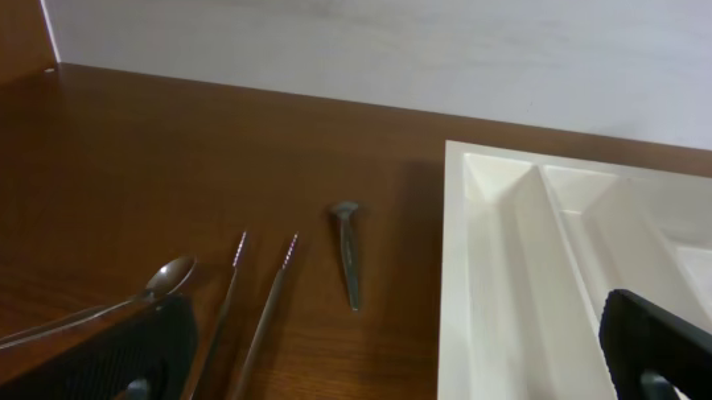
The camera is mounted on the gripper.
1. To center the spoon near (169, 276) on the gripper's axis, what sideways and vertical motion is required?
16.6 cm left; 13.5 cm down
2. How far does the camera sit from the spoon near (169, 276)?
30.5 cm
